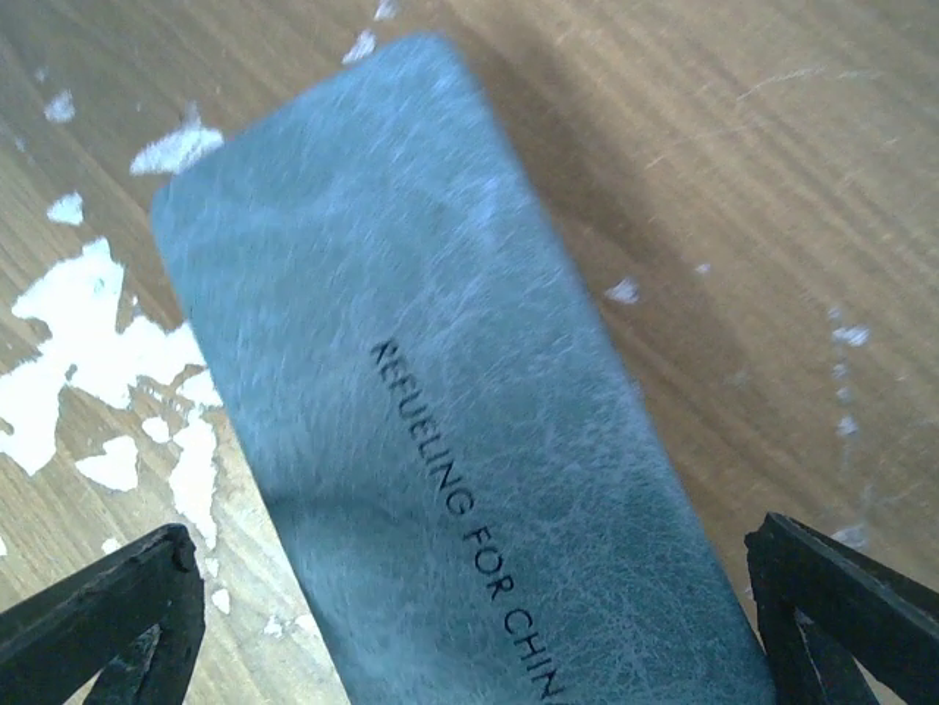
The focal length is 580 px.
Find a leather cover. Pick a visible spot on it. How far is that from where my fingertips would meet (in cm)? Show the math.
Where the fingertips would meet: at (474, 552), depth ~ 9.6 cm
Leather cover: at (484, 517), depth ~ 9.1 cm
Ahead = object depth - fingertip depth = 9.1 - 9.6 = -0.5 cm
Right of the fingertips ~ 0.2 cm
Down from the fingertips ~ -0.7 cm
Distance = sqrt(ahead**2 + right**2 + down**2) = sqrt((-0.5)**2 + 0.2**2 + (-0.7)**2) = 0.9 cm
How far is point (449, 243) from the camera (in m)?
0.094
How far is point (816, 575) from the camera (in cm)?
7.5
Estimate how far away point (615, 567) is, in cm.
8.8
